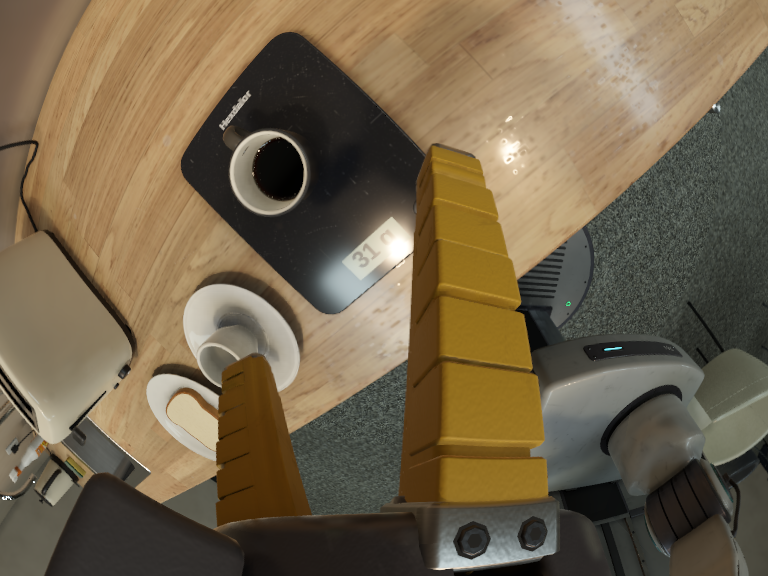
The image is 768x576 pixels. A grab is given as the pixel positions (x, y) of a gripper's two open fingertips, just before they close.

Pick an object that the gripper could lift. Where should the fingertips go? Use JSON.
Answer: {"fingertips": [[274, 117], [296, 220]]}

